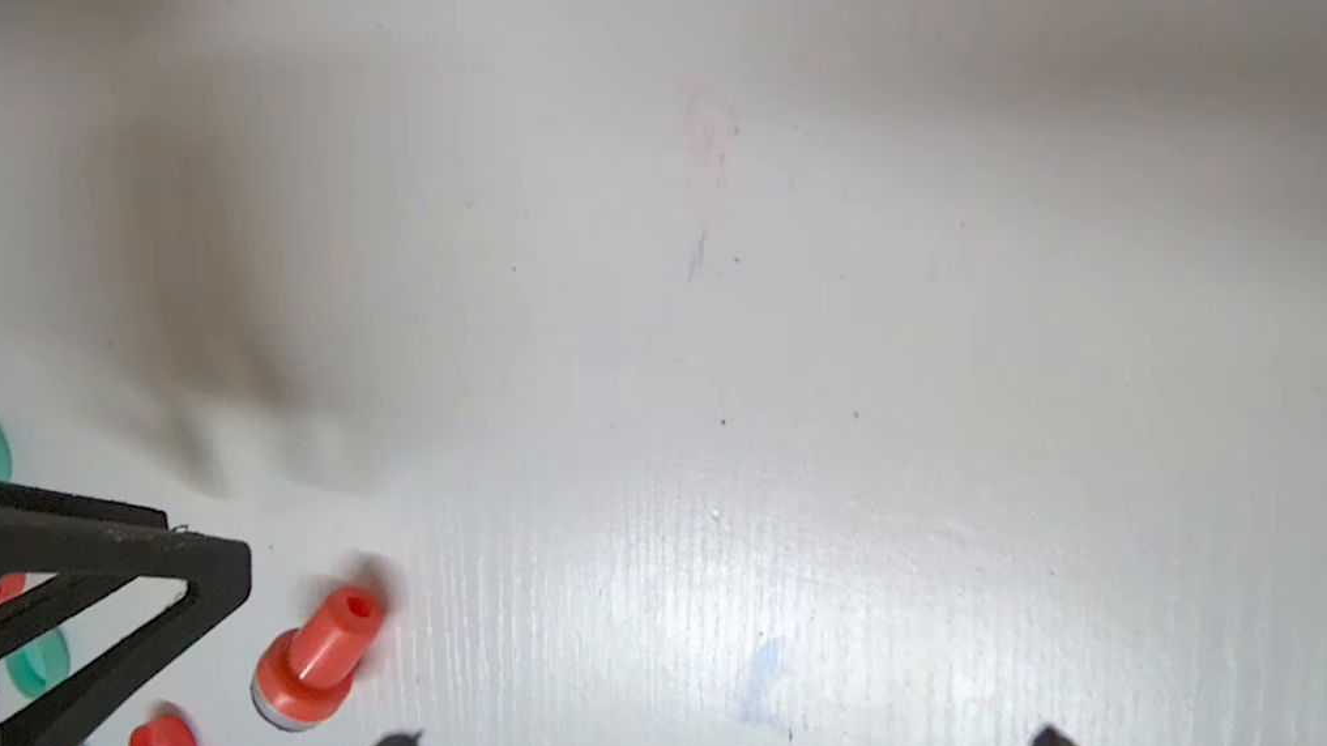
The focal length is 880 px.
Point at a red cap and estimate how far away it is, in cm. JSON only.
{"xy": [307, 664], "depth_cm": 24.8}
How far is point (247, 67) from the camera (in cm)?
25.0
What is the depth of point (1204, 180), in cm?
16.2
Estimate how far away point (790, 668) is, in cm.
20.7
